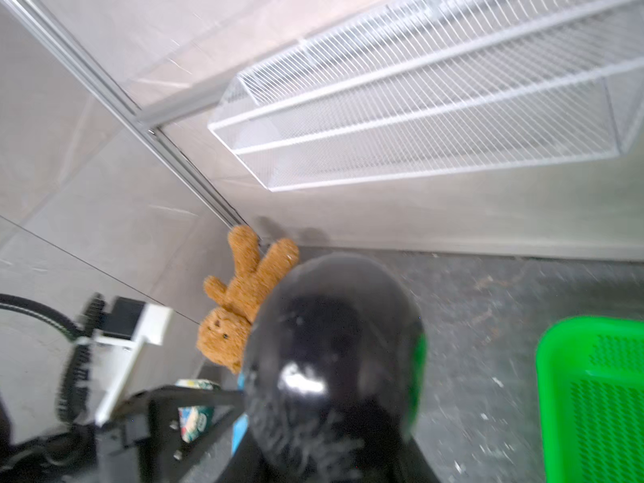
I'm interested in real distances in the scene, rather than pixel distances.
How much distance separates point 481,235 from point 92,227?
0.780 m

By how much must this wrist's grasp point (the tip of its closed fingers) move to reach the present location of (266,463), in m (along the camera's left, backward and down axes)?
(0.016, 0.035, -0.005)

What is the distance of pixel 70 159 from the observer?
0.531 m

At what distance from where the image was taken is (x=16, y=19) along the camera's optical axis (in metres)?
0.470

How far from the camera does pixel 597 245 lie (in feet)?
1.450

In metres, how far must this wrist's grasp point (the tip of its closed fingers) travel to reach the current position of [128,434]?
0.188

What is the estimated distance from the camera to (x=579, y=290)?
16.75 inches

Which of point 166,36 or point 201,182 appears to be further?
point 201,182

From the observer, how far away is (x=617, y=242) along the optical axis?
0.425 metres

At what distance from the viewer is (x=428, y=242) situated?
1.935ft

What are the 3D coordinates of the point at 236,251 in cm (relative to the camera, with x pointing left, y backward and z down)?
(21.0, -67.4, 2.3)

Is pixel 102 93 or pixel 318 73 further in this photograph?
pixel 102 93

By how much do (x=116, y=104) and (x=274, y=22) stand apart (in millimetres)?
421

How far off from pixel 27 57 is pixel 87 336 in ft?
1.821

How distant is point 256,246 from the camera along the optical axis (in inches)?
27.04

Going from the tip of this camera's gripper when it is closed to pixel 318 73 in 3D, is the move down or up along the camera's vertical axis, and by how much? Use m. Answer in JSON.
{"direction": "up", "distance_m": 0.263}

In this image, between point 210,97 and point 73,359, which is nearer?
point 73,359

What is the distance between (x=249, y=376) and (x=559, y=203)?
52.9 centimetres

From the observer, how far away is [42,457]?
0.634 ft

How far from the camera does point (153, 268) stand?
0.658m

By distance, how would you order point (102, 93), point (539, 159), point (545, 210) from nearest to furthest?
point (539, 159) < point (545, 210) < point (102, 93)

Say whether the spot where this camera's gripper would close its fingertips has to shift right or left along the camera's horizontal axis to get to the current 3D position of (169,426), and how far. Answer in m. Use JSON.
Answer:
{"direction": "left", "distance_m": 0.125}

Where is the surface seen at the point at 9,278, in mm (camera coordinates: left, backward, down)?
(526, -470, 58)

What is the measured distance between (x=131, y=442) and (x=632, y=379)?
560 millimetres

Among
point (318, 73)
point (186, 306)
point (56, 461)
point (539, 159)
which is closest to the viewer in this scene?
point (56, 461)

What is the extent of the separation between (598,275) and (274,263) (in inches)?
23.45

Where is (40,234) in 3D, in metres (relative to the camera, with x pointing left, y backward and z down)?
(0.504, -0.500, -0.012)
